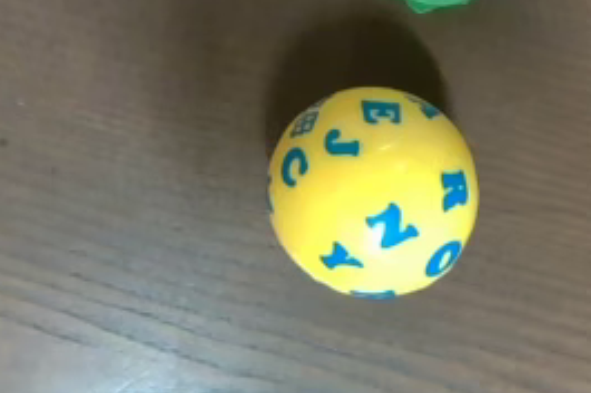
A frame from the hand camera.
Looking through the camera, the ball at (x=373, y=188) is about 0.200 m away.
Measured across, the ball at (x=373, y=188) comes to 0.062 m.
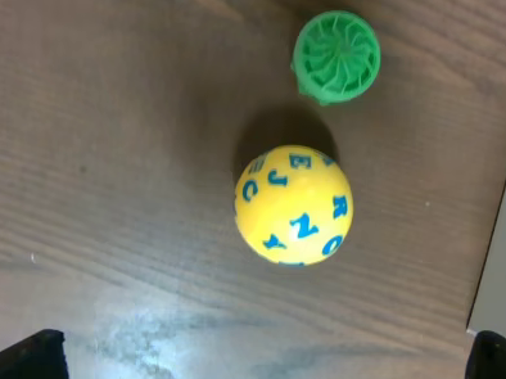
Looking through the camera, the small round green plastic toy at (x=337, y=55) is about 0.242 m away.
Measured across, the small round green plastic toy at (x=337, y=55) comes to 0.053 m.
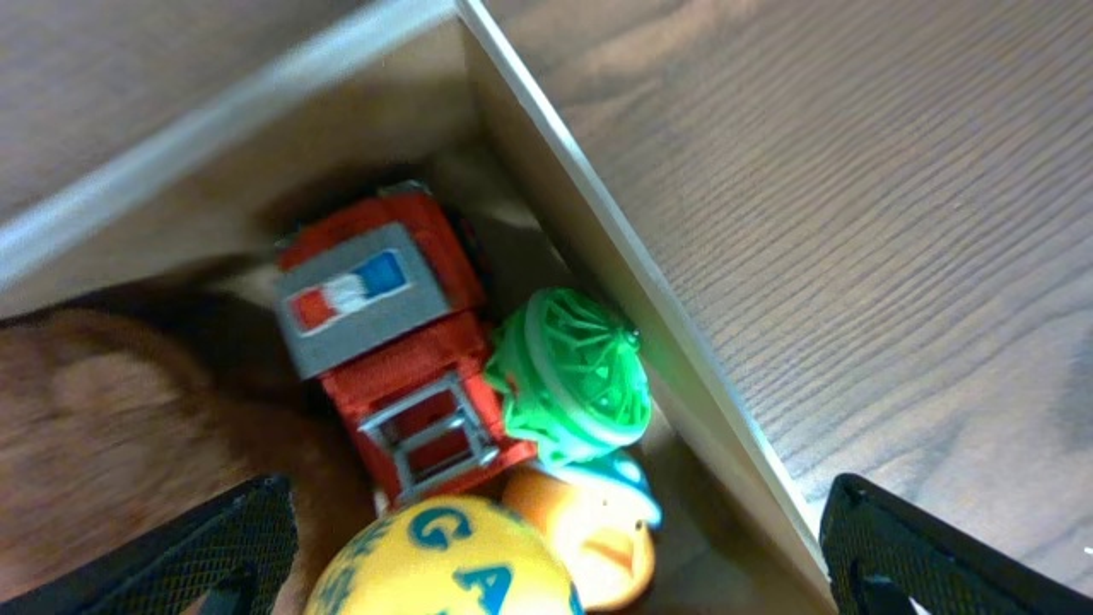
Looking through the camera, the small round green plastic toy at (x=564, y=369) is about 0.143 m away.
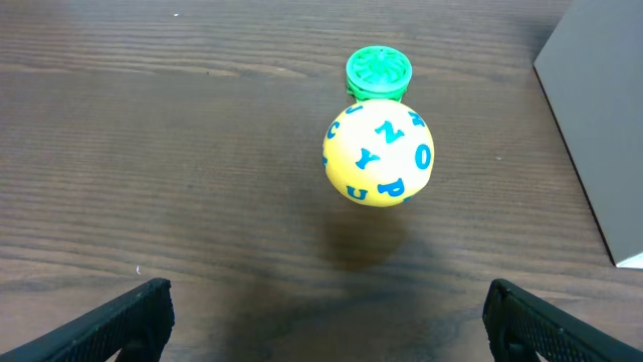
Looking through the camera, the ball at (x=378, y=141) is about 0.168 m away.
